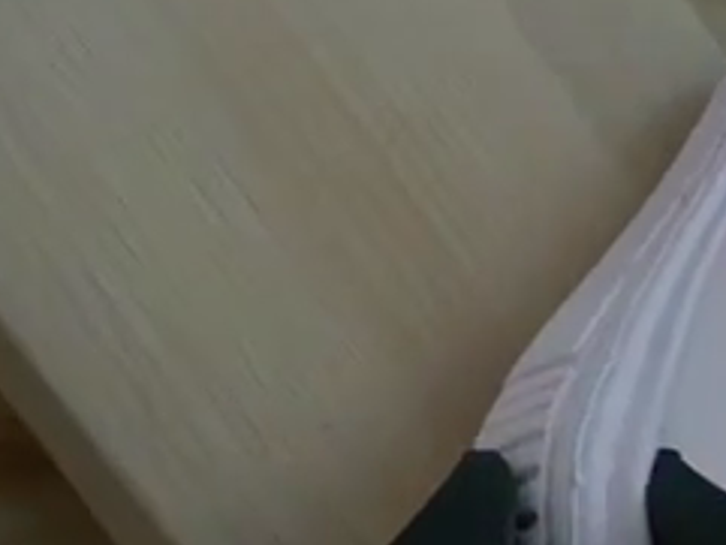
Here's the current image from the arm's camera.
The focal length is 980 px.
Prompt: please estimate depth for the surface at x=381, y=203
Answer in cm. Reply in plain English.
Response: The surface at x=381, y=203 is at a depth of 17.4cm.

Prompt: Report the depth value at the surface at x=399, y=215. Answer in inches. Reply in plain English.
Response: In this image, the depth of the surface at x=399, y=215 is roughly 6.9in.

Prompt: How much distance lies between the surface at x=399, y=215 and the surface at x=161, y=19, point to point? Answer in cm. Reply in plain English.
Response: The surface at x=399, y=215 and the surface at x=161, y=19 are 5.0cm apart.

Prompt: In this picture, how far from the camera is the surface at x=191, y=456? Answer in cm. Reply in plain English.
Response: The estimated depth of the surface at x=191, y=456 from the camera is 13.5cm.

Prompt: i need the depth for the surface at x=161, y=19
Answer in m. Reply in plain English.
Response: The surface at x=161, y=19 lies at roughly 0.165m from the camera.

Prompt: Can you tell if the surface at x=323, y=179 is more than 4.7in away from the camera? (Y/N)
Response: Y

